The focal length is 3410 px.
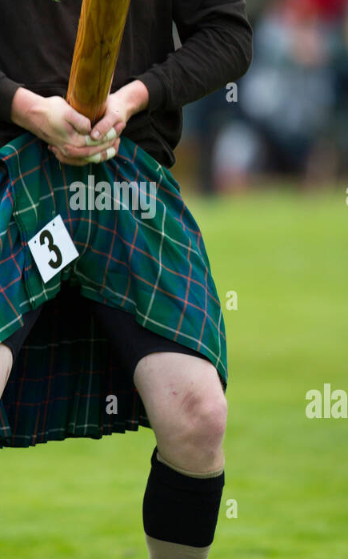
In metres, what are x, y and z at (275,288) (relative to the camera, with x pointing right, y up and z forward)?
(0.52, -0.05, 17.53)

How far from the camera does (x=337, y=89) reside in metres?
24.7

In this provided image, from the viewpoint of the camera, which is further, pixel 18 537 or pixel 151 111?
pixel 18 537

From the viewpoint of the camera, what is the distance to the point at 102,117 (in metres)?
5.76

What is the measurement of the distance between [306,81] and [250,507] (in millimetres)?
14925

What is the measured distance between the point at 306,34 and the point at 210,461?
18.6 m

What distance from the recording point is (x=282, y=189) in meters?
24.5

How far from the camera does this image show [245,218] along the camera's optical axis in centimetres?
2166

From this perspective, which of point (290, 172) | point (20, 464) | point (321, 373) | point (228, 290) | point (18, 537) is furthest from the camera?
point (290, 172)

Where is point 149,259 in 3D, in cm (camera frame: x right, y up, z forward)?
(-4, 3, 589)

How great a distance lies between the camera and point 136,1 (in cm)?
608

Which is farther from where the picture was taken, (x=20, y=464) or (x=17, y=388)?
(x=20, y=464)

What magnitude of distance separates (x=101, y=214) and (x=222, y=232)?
1451 cm

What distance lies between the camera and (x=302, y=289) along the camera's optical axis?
17611mm

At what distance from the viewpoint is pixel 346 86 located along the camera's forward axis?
24791 millimetres

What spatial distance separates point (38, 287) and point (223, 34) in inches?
28.0

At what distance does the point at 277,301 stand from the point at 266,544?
806 cm

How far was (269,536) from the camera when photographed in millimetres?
9086

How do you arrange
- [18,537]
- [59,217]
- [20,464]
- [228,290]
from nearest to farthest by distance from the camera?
[59,217], [18,537], [20,464], [228,290]

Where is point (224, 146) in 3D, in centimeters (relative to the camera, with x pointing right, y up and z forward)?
(36, 94, 2412)

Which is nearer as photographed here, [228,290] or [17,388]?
[17,388]

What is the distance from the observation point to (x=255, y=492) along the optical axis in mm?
10015

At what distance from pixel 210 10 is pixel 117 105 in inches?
18.6
